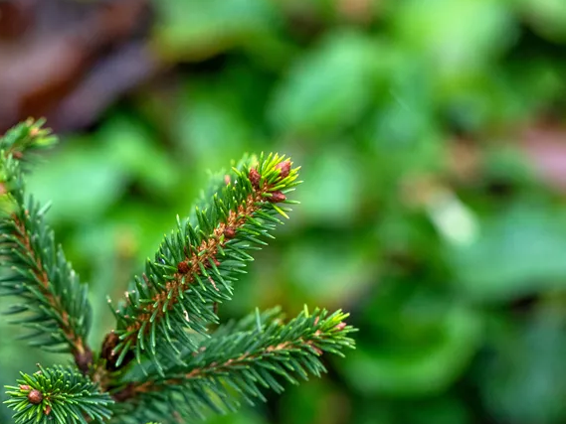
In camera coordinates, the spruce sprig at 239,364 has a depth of 290 mm.
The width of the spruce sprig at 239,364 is 20 mm.
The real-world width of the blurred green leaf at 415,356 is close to 46 mm.
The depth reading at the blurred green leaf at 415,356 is 620 mm.
